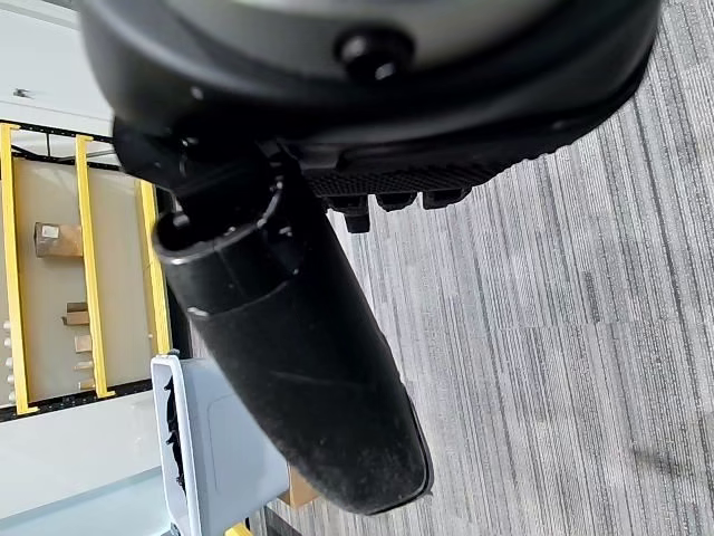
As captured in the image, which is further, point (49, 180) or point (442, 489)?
point (49, 180)

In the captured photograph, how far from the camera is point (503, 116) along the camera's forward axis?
0.052m

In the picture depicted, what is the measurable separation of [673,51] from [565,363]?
0.471 metres

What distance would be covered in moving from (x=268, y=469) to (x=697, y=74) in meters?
1.197

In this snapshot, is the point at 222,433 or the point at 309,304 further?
the point at 222,433

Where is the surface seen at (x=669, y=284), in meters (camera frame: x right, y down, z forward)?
(0.435, 0.007, 0.461)

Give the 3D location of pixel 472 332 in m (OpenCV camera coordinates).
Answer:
(0.245, 0.111, 0.701)

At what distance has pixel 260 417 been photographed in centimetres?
6.9

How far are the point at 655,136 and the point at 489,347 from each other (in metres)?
0.423

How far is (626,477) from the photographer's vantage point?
20.15 inches

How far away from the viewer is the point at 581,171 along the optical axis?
536 millimetres

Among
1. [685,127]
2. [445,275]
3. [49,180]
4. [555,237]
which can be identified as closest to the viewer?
[685,127]

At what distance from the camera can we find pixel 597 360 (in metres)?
0.533

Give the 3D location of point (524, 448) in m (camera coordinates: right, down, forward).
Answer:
(0.320, 0.318, 0.632)

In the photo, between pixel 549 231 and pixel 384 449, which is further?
pixel 549 231

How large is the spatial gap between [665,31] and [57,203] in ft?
8.598

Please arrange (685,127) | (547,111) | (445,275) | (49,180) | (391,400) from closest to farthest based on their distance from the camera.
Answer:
(547,111) < (391,400) < (685,127) < (445,275) < (49,180)

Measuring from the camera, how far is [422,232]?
789 millimetres

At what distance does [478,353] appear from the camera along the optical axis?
69.5 cm

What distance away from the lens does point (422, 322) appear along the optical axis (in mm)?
804

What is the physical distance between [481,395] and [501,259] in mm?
283

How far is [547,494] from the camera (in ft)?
1.985

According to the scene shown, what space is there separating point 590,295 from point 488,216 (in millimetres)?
224
